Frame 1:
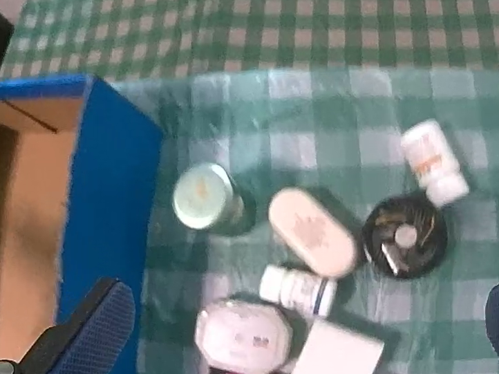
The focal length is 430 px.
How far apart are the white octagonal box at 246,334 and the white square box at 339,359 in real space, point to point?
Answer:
7 cm.
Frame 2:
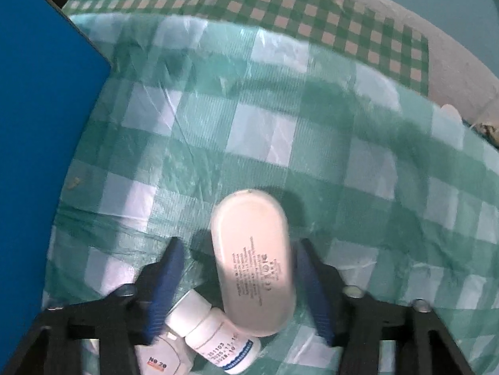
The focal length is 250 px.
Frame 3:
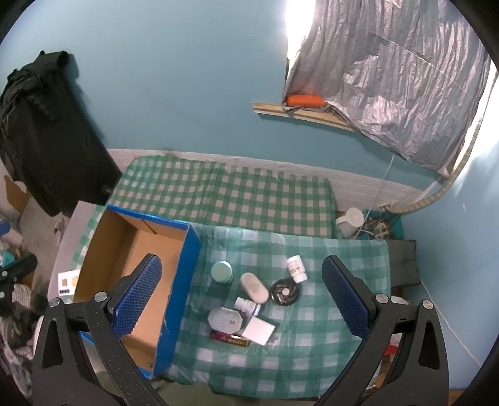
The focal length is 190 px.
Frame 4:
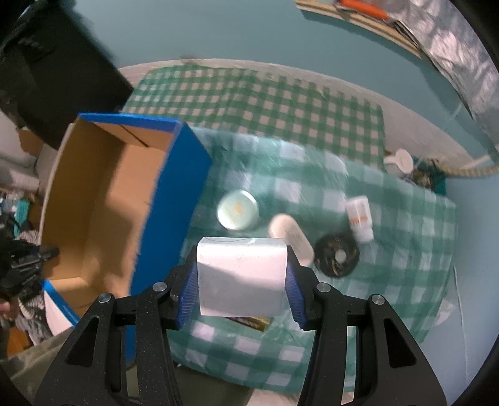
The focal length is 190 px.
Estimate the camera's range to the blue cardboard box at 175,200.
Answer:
20 cm.
